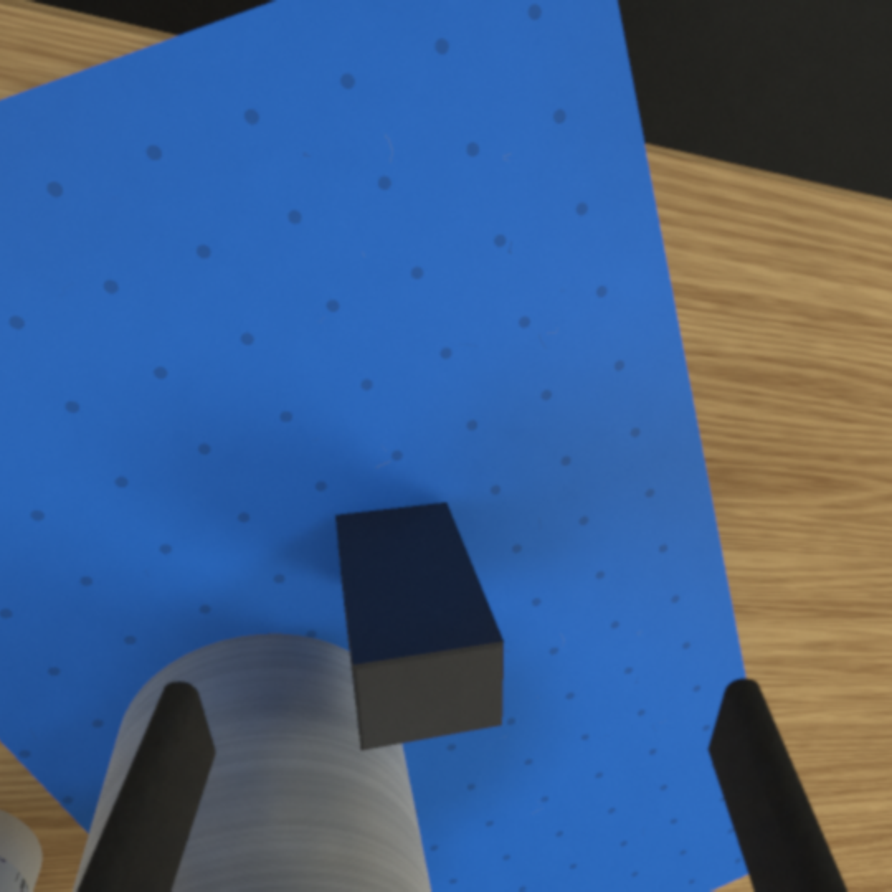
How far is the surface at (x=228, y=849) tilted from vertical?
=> 1°.
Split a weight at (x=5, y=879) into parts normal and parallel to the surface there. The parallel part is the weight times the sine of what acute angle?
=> 90°.
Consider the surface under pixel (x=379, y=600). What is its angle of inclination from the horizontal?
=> 90°.
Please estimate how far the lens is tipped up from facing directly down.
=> 27°.
